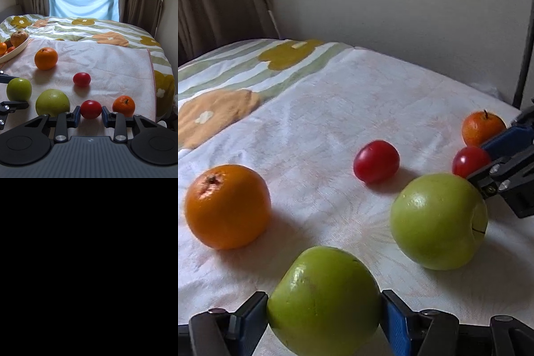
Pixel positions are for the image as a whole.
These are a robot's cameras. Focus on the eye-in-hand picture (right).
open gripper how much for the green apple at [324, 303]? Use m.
0.043 m
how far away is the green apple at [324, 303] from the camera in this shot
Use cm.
12.0 cm
